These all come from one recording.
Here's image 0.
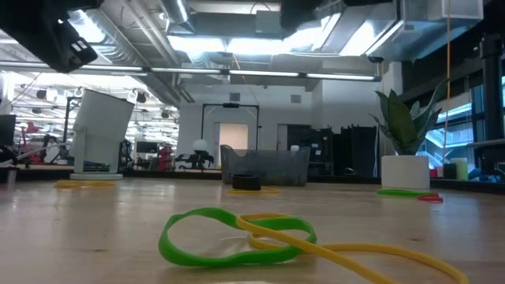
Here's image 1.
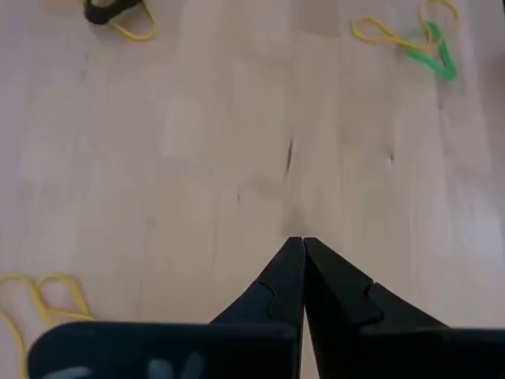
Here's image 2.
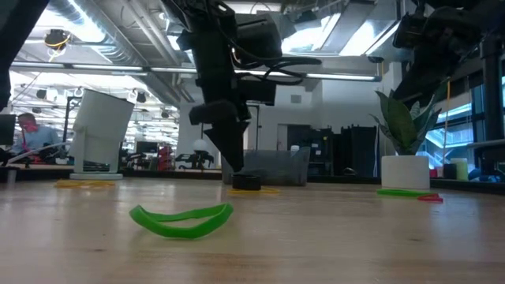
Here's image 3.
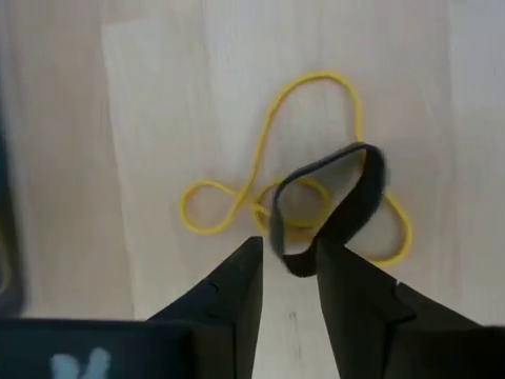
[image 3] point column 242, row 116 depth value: 14 cm
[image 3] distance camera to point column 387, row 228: 13 cm
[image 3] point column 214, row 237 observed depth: 15 cm
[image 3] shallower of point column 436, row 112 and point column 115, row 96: point column 436, row 112
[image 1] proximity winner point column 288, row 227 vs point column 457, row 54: point column 288, row 227
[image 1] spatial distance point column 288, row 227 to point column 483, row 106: 23 cm
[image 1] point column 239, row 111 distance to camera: 27 cm
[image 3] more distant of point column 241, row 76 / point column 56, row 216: point column 56, row 216
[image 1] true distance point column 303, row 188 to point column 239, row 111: 8 cm
